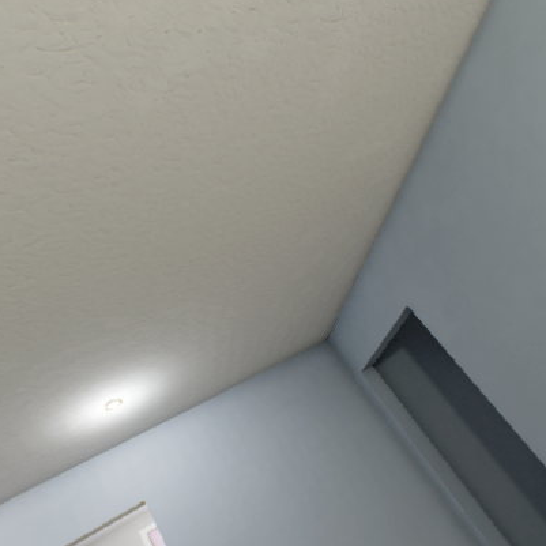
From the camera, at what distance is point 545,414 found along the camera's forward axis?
6.33 feet

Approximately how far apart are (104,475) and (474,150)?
8.95ft

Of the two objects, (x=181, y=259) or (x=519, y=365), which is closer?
(x=181, y=259)

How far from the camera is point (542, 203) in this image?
1.69m

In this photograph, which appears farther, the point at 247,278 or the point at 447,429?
the point at 447,429

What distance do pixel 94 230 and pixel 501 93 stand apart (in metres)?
1.56

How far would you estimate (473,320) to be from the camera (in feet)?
7.04

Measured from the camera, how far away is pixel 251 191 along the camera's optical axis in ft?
5.59

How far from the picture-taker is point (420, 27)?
157 centimetres

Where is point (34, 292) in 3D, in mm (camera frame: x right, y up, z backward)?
(-779, -74, -1486)

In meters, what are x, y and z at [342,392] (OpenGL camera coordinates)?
(0.54, -0.93, -3.23)

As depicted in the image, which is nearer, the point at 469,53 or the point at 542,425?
the point at 469,53

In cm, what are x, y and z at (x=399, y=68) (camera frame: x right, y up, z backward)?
(46, 72, -166)

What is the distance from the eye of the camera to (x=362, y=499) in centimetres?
275

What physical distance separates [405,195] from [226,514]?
217 cm

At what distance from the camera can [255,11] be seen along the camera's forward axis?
1221 mm

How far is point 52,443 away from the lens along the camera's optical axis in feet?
7.50

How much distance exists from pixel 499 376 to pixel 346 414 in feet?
4.27

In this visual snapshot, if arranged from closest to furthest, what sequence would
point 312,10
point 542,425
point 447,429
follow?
point 312,10 < point 542,425 < point 447,429

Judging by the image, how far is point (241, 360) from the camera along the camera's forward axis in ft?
9.36

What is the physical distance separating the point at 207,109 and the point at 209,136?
3.5 inches

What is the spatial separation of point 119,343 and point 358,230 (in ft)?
4.44

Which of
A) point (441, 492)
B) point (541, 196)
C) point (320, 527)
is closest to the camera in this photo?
point (541, 196)
